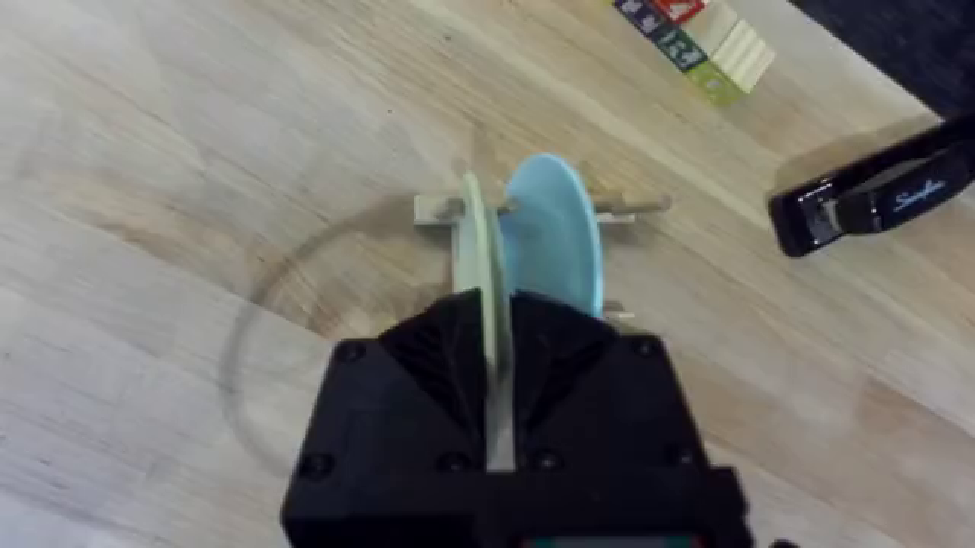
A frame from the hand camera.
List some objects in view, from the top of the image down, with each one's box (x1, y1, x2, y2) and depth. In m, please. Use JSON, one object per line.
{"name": "black stapler", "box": [769, 114, 975, 257], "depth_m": 0.300}
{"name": "light blue plate", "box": [500, 154, 603, 317], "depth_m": 0.237}

